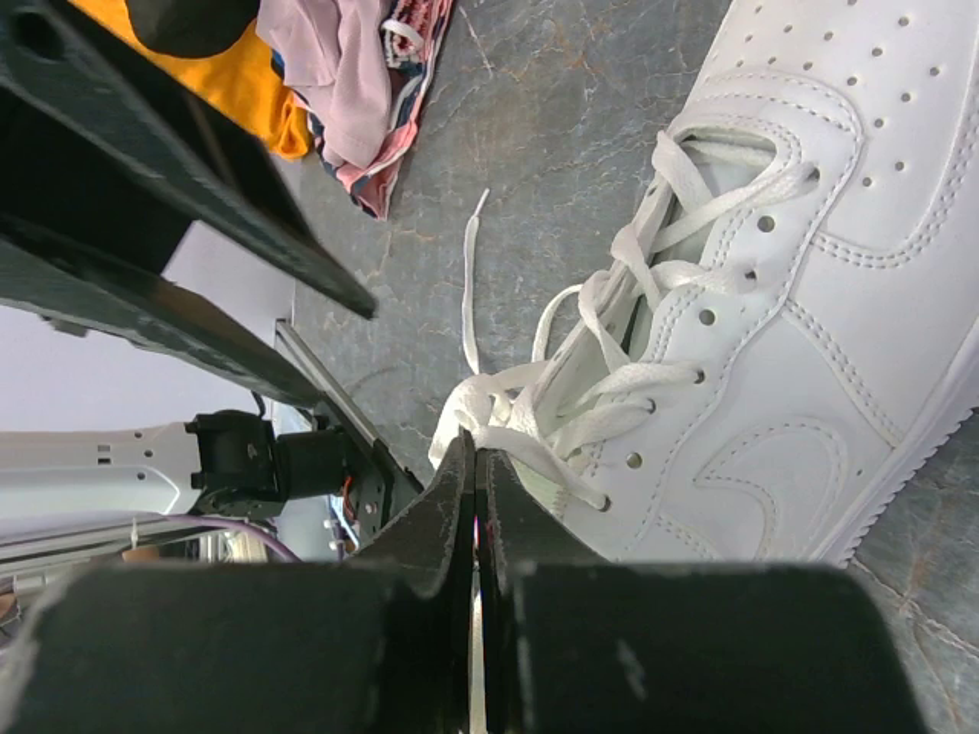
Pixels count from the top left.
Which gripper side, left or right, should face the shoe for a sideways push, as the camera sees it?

right

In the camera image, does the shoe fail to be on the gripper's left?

yes

